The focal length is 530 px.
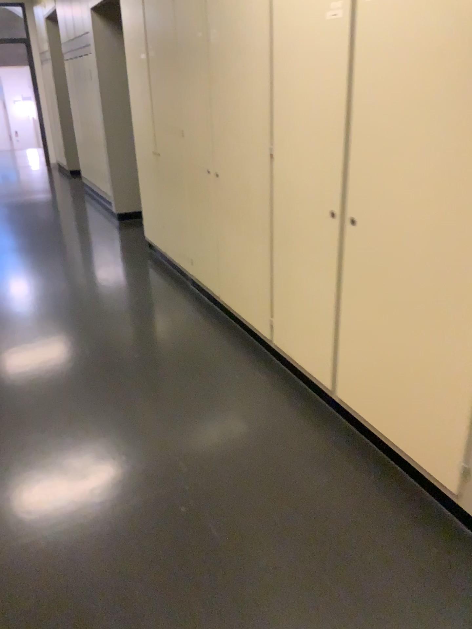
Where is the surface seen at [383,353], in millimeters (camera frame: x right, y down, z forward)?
(561, 175, 1989)

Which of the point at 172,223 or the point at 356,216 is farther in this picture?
the point at 172,223

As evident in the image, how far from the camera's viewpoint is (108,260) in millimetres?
4625

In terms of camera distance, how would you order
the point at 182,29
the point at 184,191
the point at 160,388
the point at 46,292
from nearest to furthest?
1. the point at 160,388
2. the point at 182,29
3. the point at 184,191
4. the point at 46,292

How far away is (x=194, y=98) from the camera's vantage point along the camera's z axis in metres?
3.22

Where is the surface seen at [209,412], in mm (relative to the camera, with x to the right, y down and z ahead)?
(-124, 503, 2518)

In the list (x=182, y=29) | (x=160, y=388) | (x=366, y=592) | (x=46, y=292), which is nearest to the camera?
(x=366, y=592)

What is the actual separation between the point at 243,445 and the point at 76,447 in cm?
73

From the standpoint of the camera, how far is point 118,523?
6.21 feet

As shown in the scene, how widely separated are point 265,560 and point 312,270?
120 cm

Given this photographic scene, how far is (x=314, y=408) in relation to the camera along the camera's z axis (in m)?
2.52

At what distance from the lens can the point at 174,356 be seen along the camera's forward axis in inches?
120

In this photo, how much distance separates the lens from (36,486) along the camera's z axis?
2086 millimetres

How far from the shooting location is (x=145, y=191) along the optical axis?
4.64 m

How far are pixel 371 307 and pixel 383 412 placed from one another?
0.42 m

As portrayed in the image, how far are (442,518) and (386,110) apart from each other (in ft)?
4.65

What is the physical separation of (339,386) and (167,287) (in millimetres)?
2039

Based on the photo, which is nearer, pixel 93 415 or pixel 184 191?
pixel 93 415

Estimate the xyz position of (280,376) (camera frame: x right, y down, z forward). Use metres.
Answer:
(0.24, 0.37, 2.81)

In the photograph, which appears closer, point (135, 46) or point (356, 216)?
point (356, 216)

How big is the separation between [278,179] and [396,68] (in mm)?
889

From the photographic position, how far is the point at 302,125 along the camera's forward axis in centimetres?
219

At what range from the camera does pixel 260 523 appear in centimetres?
187
